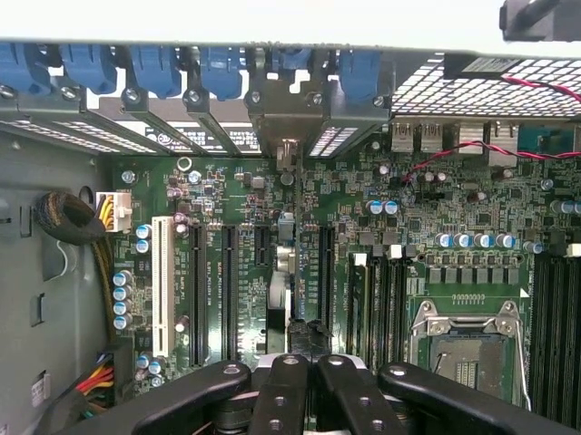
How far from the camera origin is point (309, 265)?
230 millimetres

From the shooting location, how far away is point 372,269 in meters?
0.227

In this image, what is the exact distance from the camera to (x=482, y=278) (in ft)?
0.752

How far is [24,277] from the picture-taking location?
15.9 cm

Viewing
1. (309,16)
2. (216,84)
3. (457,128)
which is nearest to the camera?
(309,16)

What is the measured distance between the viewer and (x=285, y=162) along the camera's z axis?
17.3cm

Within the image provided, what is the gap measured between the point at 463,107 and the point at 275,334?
146 mm

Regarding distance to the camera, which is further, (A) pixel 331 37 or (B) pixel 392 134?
(B) pixel 392 134

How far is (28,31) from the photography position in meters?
0.075

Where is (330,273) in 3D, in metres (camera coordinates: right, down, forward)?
(0.026, 0.033, 0.228)

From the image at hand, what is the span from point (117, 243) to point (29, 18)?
17.0cm

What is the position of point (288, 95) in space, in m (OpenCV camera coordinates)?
(0.000, -0.041, 0.116)

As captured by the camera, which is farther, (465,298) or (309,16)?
(465,298)

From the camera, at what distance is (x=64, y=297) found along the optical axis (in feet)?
0.618

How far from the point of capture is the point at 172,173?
225mm

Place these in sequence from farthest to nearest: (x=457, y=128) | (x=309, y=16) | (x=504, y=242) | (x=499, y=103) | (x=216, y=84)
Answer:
(x=504, y=242) > (x=457, y=128) > (x=499, y=103) > (x=216, y=84) > (x=309, y=16)

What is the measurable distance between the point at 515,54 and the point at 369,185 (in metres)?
0.150

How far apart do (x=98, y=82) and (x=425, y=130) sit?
17.4 cm

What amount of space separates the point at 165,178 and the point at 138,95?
0.114 metres

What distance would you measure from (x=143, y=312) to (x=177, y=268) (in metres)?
0.036

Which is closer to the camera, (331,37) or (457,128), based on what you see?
(331,37)

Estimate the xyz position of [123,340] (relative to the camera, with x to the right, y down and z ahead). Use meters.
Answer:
(-0.105, 0.075, 0.223)

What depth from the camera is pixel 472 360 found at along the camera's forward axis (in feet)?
0.771
